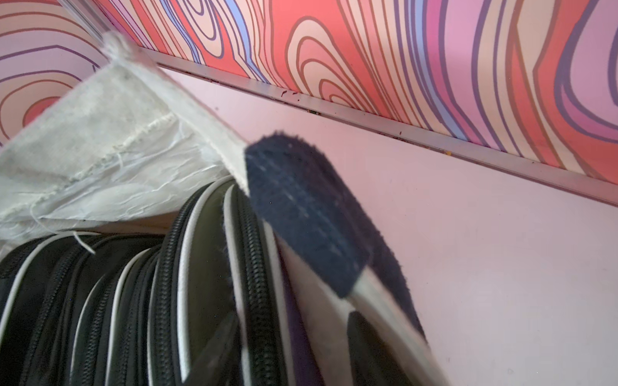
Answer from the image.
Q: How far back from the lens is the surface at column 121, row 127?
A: Looking through the camera, the surface at column 121, row 127 is about 119 mm away.
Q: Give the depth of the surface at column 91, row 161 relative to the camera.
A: The surface at column 91, row 161 is at a depth of 131 mm.
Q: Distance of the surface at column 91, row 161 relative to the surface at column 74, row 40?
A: The direct distance between the surface at column 74, row 40 and the surface at column 91, row 161 works out to 516 mm.
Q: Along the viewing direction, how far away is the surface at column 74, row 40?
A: Looking through the camera, the surface at column 74, row 40 is about 446 mm away.
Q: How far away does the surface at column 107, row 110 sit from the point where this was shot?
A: The range from the camera to the surface at column 107, row 110 is 109 mm.
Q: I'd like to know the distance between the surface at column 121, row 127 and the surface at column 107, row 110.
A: The vector from the surface at column 121, row 127 to the surface at column 107, row 110 has a length of 12 mm.
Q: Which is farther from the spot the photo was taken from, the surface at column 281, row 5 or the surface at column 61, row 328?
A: Of the surface at column 281, row 5 and the surface at column 61, row 328, the more remote from the camera is the surface at column 281, row 5.
